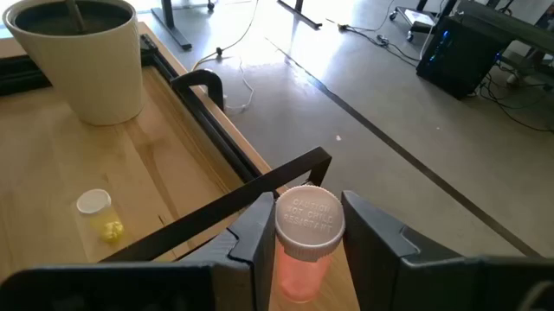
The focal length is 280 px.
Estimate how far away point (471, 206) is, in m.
1.51
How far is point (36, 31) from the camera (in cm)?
33.4
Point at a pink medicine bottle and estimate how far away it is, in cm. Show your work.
Location: (308, 207)
Edges: (280, 244), (338, 244)
Size in pixels = 338 − 280 = 58 px
Physical size ≈ 2.0 cm
Depth = focal length × physical size ÷ size in pixels = 280 × 2.0 ÷ 58 = 9.7 cm
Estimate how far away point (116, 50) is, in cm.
33.0
